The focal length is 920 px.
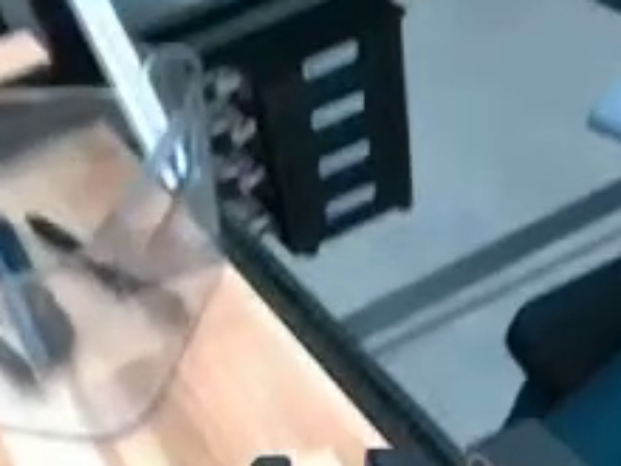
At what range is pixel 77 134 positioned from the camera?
599 millimetres

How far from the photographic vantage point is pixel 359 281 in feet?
5.45

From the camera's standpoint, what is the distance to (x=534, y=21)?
232.9 cm

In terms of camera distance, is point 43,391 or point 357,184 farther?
point 357,184

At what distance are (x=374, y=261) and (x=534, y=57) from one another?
77.6cm

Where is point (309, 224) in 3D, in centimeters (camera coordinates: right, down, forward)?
(-0.3, -0.5, 72.8)

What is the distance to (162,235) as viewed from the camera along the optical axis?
0.49 m

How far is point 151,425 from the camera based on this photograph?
15.56 inches

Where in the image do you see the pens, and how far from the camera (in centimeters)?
(4, 281), 47.4 centimeters

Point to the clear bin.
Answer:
[131,368]

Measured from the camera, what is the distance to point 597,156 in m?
1.85

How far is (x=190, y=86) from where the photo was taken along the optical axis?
1.764ft

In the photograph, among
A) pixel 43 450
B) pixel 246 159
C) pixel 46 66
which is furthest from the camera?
pixel 246 159

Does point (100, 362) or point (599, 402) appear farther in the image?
point (599, 402)

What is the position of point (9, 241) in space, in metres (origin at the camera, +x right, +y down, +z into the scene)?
(-0.168, 0.005, 0.500)

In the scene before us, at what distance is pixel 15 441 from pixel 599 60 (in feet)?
6.45

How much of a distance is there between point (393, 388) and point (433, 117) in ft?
5.58

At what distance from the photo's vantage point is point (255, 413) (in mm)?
392

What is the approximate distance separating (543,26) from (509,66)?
0.642 feet
